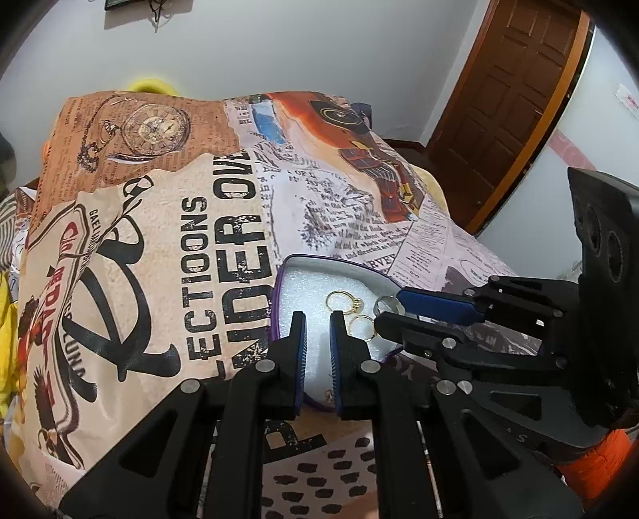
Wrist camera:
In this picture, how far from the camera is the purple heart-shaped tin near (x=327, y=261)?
About 16.8 cm.
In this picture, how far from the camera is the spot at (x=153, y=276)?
About 14.9 cm.
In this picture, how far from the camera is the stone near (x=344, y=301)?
About 16.3 cm.
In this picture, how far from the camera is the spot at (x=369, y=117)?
About 120.3 cm.
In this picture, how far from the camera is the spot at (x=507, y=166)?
About 125.0 cm.
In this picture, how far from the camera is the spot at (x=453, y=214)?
About 147.4 cm.
